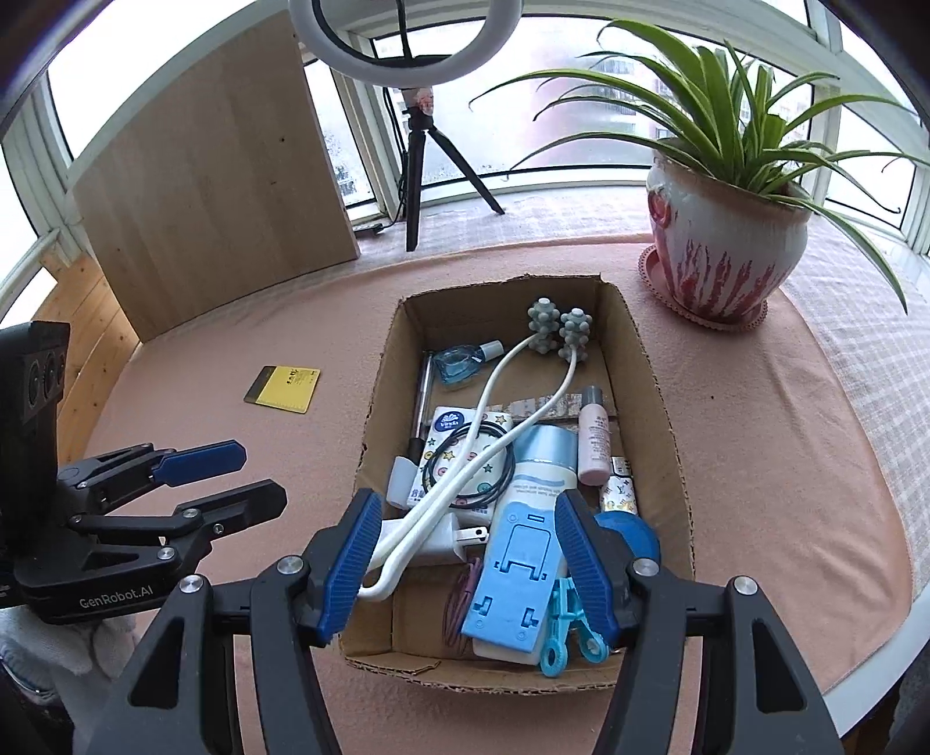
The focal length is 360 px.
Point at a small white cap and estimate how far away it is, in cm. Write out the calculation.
Position in the image: (401, 480)
Opposite edges: (396, 507), (407, 458)
Span in the image = sqrt((407 - 396)^2 + (507 - 458)^2) = 50 px
Actual span: about 3.2 cm
Distance = focal length * actual span / span in the image = 360 * 3.2 / 50 = 23.0 cm
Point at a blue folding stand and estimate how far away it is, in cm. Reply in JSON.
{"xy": [512, 575], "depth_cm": 16.1}
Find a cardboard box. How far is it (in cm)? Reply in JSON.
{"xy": [657, 395], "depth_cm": 18.2}
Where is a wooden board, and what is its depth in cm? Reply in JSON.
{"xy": [215, 192], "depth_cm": 35.2}
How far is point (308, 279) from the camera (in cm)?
45.4
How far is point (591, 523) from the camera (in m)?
0.091
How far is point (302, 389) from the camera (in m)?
0.323
